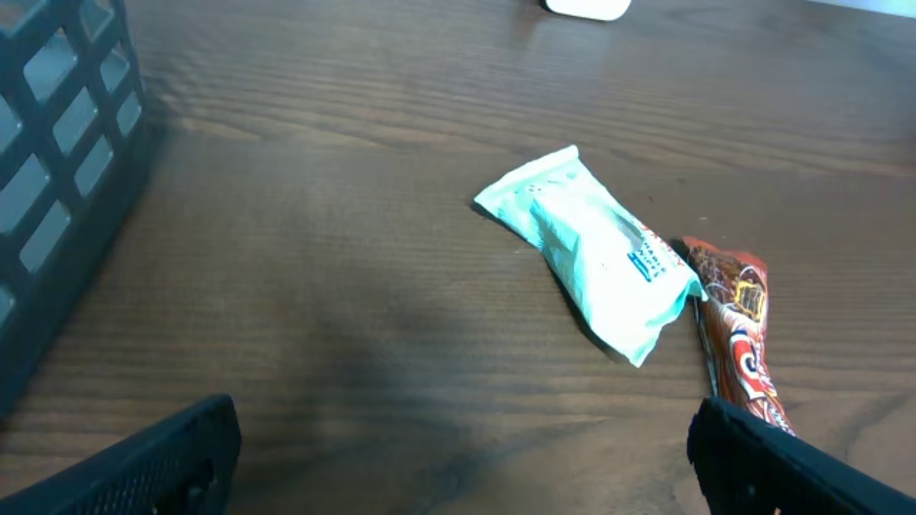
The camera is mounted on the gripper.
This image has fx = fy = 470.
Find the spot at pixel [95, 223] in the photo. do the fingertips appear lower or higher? In the photo, the fingertips appear lower than the spot at pixel [95, 223].
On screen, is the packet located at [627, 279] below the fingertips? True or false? False.
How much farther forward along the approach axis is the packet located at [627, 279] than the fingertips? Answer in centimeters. 13.4 centimeters in the pointing direction.
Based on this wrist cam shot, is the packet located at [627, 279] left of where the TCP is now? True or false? False.
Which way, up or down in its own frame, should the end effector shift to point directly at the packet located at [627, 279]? Move the gripper down.
